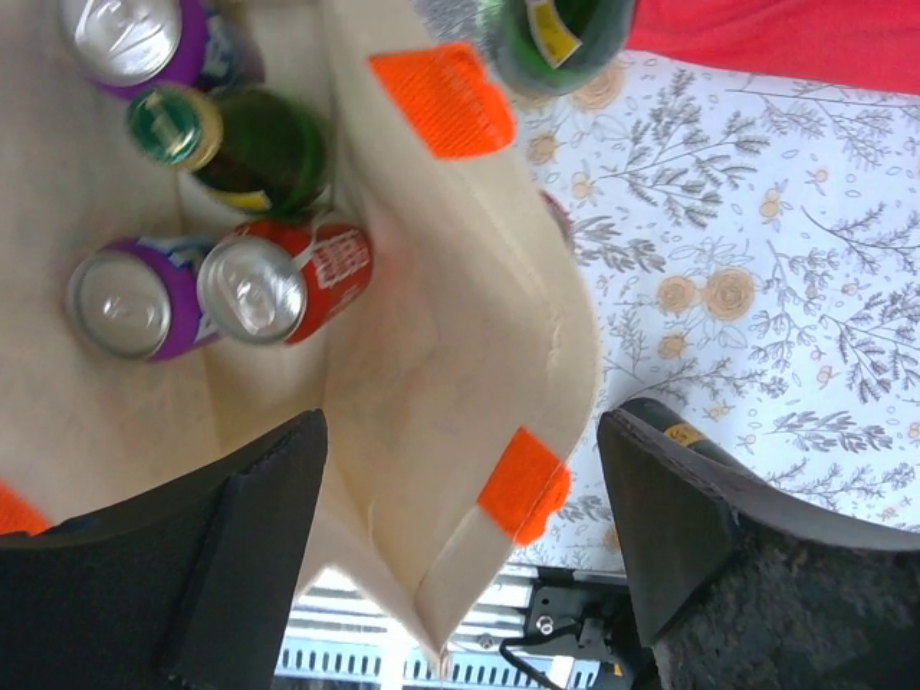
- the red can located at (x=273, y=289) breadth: 6.0 cm
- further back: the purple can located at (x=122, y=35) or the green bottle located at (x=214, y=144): the purple can
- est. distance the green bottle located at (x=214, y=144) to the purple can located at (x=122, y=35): 10.0 cm
